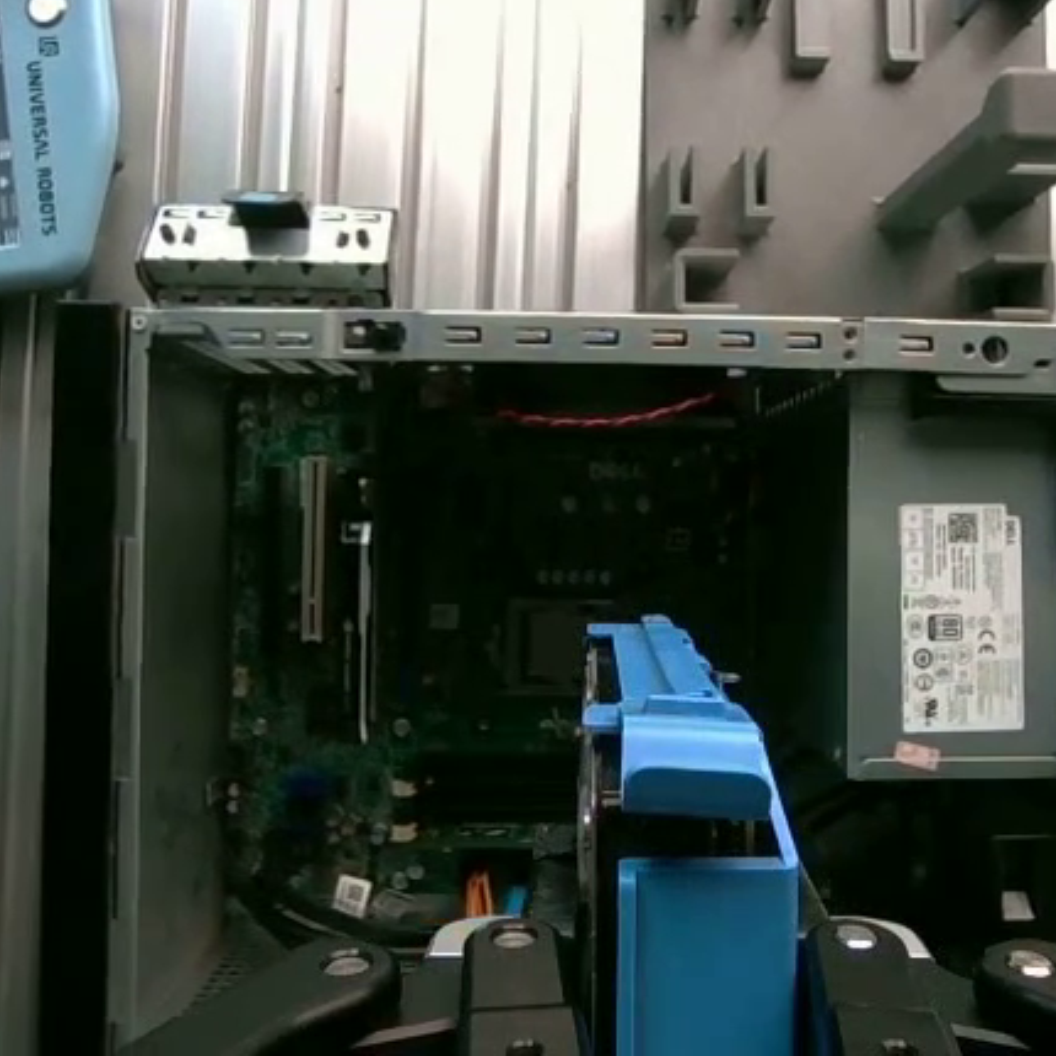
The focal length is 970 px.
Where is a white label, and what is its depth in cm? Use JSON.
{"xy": [963, 644], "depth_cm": 33.0}
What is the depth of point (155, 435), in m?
0.324
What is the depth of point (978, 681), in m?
0.330
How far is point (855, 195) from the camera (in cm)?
48.8
